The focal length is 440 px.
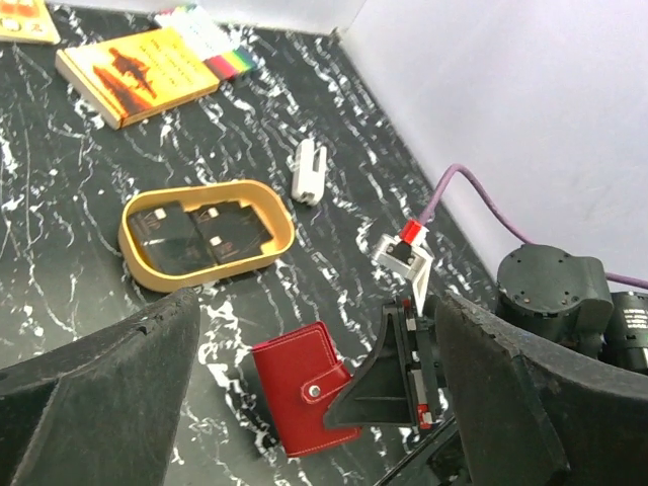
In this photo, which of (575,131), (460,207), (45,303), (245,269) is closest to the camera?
(45,303)

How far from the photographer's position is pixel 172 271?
442mm

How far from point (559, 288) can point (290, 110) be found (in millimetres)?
531

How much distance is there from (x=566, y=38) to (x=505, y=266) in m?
0.527

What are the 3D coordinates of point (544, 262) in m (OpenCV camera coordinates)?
(0.152, 0.014, 0.302)

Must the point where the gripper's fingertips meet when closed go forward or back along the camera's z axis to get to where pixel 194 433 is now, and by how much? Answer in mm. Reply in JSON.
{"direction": "forward", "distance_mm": 252}

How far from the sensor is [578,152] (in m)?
0.673

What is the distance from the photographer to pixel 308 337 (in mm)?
389

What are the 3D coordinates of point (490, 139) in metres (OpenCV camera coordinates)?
(0.291, -0.181, 0.766)

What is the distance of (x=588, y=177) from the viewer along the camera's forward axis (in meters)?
0.671

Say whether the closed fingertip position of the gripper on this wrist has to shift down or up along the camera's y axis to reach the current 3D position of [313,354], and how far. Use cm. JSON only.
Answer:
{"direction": "down", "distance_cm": 8.0}

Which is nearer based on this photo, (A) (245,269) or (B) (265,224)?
(A) (245,269)

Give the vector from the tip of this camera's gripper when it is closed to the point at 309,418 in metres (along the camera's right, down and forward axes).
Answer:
(-0.010, 0.138, 0.239)

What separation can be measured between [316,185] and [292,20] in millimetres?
405

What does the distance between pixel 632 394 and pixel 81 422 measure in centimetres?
8.9

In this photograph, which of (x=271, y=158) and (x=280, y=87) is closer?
(x=271, y=158)

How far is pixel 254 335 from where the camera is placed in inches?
18.99

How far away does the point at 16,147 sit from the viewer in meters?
0.445

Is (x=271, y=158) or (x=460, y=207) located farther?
(x=460, y=207)

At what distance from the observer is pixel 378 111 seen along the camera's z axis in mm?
847

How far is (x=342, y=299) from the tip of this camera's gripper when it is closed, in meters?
0.429

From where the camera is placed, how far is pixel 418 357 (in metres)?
0.351

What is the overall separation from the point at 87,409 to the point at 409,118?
2.821 feet

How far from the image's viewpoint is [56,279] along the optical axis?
404mm

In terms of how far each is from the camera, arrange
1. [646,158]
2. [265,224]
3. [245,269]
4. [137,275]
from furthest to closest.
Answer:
[646,158]
[265,224]
[245,269]
[137,275]

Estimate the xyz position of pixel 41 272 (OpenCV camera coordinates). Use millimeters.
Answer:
(-261, 28, 400)

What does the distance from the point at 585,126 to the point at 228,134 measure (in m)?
0.533
